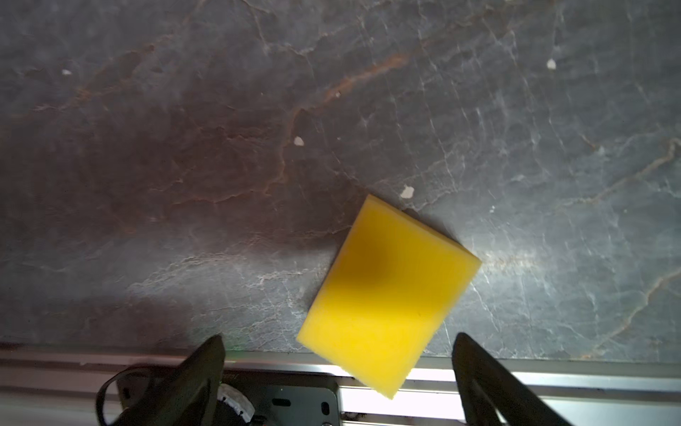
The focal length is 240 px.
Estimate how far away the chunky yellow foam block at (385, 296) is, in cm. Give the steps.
Actual size ≈ 9.7 cm
Edges: (344, 369), (426, 226)
Apparent size = √((426 − 344)² + (369 − 226)²) = 165 px
Distance = focal length × actual size ÷ apparent size = 240 × 9.7 ÷ 165 = 14.1 cm
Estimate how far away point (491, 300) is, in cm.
16.0
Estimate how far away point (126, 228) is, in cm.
19.7
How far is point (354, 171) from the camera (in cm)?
16.1
